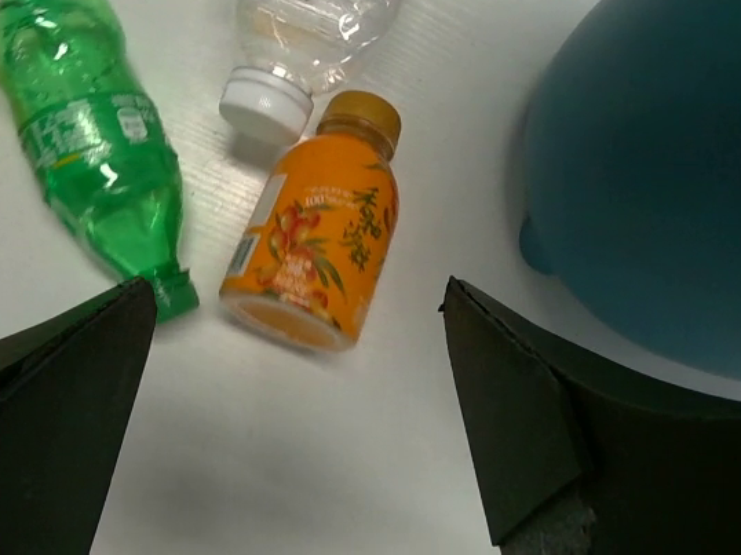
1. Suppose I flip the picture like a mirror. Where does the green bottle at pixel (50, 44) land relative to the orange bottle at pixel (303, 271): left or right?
right
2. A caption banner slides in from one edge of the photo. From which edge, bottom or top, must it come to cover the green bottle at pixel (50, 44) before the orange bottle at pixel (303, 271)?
top
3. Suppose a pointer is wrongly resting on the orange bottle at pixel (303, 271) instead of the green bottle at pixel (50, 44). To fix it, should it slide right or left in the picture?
left
